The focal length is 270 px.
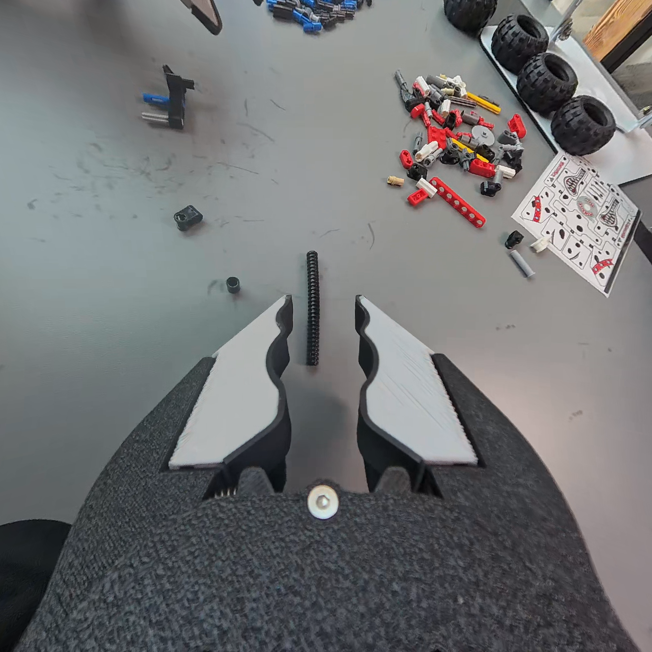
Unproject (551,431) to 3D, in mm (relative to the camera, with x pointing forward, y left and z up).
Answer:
(183, -150, -71)

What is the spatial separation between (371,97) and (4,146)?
255 millimetres

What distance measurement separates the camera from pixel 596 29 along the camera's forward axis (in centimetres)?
159.9

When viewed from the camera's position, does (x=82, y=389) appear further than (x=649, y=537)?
No

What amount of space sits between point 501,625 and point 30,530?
0.526 feet

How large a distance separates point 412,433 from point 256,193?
177mm

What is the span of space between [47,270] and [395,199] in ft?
0.723

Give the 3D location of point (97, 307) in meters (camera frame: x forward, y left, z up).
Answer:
(0.142, 0.119, 0.009)

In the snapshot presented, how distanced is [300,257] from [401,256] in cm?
7.3

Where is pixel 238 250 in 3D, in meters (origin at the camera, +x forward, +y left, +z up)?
(0.169, 0.054, 0.047)

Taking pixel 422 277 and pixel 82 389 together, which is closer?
pixel 82 389

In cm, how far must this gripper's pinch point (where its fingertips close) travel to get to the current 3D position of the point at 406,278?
7.1

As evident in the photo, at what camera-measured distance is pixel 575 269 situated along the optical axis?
0.233m

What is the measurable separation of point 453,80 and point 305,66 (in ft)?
0.466

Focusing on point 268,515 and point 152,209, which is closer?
point 268,515

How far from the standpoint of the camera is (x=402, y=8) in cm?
28.8

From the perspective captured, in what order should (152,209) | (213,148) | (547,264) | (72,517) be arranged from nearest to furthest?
(72,517) → (152,209) → (213,148) → (547,264)

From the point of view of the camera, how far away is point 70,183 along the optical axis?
0.516 ft

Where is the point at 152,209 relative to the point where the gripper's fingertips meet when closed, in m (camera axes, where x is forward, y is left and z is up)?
(0.012, 0.104, 0.056)

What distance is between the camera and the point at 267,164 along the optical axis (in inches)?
7.58

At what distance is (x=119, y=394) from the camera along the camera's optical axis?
0.133 meters

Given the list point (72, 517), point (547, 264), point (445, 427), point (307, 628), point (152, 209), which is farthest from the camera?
point (547, 264)

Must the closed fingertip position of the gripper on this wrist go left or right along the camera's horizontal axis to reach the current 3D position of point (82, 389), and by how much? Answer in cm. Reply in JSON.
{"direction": "left", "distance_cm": 11.7}

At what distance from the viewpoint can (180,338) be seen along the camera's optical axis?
0.147 m

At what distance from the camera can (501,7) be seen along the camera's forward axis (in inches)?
13.27

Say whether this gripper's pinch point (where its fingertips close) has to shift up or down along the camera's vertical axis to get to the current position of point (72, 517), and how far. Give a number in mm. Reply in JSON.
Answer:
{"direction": "down", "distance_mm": 96}

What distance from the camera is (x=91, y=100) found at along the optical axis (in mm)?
175
